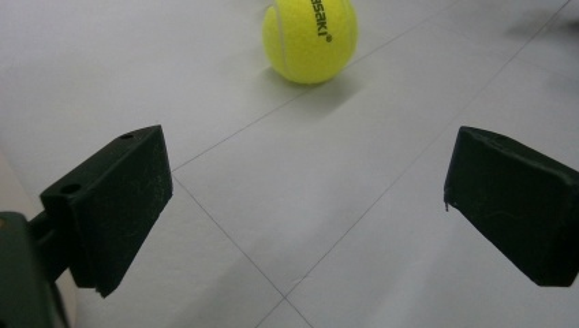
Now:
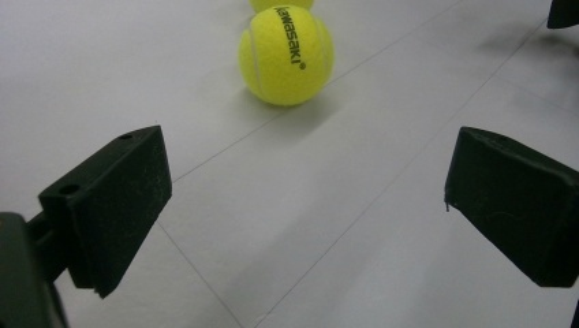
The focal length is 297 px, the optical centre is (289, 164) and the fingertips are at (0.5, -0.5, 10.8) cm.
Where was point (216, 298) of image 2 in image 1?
[250, 262]
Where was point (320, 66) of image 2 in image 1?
[345, 39]
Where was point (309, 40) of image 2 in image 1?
[335, 12]
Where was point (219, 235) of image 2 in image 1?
[248, 204]
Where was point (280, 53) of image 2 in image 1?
[307, 26]
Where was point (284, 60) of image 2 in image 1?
[311, 33]
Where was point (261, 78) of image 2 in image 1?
[287, 52]
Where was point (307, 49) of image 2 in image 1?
[334, 22]
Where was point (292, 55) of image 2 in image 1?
[319, 27]
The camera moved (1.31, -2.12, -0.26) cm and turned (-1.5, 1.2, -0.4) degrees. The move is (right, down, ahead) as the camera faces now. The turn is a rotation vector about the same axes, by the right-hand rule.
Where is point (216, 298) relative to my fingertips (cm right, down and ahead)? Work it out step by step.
In image 1: (250, 262)
Lens distortion: small
With the camera's turn undone = (250, 262) rotated by (1.5, -1.2, 0.4) degrees = (243, 253)
Parallax in y = 253 - 298 = -45 px
Pixels from centre = 253 - 164 = 89 px
Depth = (focal length × move down - pixels from centre × move ahead) / parallax = (297 × (-2.12) - 89 × (-0.26)) / (-45) = (-629.64 - (-23.14)) / (-45) = -606.5 / (-45) = 13.5 cm
Right of the camera = (x - centre x) × depth / focal length = (216 - 289) × 13.5 / 297 = -3.3 cm
Down from the camera = (y - centre y) × depth / focal length = (298 - 164) × 13.5 / 297 = 6.1 cm
From the fingertips = (right, down, depth) - fingertips = (-3.3, 6.1, 13.5) - (0.5, -0.5, 10.8) = (-3.8, 6.6, 2.7) cm
Between the fingers? no
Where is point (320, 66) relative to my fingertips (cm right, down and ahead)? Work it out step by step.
In image 1: (345, 39)
Lens distortion: small
With the camera's turn undone = (345, 39) rotated by (1.5, -1.2, 0.4) degrees = (340, 31)
Parallax in y = 31 - 66 = -35 px
Pixels from centre = 31 - 164 = -133 px
Depth = (focal length × move down - pixels from centre × move ahead) / parallax = (297 × (-2.12) - (-133) × (-0.26)) / (-35) = (-629.64 - 34.58) / (-35) = -664.22 / (-35) = 19.0 cm
Right of the camera = (x - centre x) × depth / focal length = (320 - 289) × 19.0 / 297 = 2.0 cm
Down from the camera = (y - centre y) × depth / focal length = (66 - 164) × 19.0 / 297 = -6.3 cm
From the fingertips = (right, down, depth) - fingertips = (2.0, -6.3, 19.0) - (0.5, -0.5, 10.8) = (1.5, -5.8, 8.2) cm
Between the fingers? no
